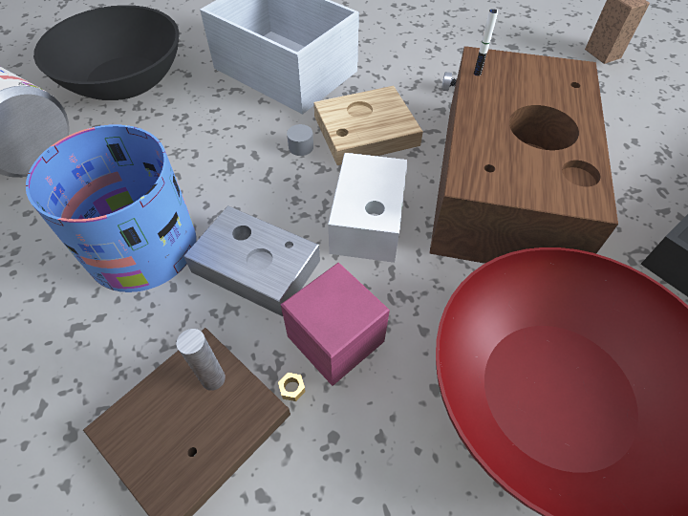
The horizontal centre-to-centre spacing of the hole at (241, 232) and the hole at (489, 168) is 152 mm.
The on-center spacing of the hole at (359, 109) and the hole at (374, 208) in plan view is 117 mm.
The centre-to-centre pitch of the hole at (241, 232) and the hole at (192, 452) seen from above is 131 mm.
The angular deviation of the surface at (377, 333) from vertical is 0°.
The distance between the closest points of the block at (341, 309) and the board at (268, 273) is 13 mm.
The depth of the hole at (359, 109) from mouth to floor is 4 mm.
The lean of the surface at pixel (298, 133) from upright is 90°.
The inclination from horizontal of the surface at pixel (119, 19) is 64°.
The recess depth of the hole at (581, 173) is 6 mm.
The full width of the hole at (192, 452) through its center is 5 mm.
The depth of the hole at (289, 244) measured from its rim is 4 mm.
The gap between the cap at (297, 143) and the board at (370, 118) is 11 mm.
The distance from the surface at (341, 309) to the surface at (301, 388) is 50 mm.
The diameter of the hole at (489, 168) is 7 mm.
